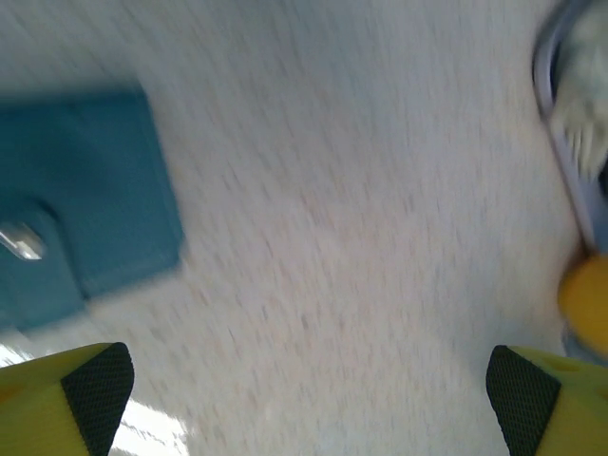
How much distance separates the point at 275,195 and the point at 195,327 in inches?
3.03

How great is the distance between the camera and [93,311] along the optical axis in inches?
6.10

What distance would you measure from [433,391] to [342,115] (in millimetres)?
234

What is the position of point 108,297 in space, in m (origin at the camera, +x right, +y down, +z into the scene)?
(-0.083, 0.030, 0.157)

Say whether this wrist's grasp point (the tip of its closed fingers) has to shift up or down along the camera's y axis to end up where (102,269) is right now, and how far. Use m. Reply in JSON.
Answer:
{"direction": "up", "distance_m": 0.018}

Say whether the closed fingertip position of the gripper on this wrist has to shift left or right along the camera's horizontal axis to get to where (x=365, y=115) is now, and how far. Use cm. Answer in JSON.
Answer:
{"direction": "right", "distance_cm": 3.4}

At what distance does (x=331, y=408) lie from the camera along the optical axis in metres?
0.24

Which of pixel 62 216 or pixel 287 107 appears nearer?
pixel 62 216

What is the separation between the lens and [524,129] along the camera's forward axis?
0.30 m

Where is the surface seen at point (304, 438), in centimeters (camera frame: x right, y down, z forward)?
(0.0, 13.4, 23.3)

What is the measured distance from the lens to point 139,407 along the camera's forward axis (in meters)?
0.17

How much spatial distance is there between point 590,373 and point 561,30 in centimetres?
32.1

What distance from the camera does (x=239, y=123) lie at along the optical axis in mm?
174

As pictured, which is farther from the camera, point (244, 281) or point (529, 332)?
point (529, 332)

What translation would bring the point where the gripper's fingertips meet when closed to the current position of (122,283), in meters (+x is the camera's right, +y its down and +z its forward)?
(-0.074, -0.012, 0.054)

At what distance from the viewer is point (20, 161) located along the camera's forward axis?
0.12 m

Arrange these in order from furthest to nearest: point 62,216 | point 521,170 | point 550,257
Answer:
point 550,257 → point 521,170 → point 62,216

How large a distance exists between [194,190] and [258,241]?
42 millimetres

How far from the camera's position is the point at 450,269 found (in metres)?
0.28

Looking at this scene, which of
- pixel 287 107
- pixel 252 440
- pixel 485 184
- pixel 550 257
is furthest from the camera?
pixel 550 257

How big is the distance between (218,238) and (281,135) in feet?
0.20

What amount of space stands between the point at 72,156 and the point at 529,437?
0.15 meters

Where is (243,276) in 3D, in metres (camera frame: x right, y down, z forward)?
(-0.031, 0.025, 0.190)

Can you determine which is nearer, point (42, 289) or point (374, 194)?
point (42, 289)

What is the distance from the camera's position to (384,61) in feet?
0.70

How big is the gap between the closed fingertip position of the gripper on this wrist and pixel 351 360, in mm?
161

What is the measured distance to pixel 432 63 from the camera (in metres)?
0.23
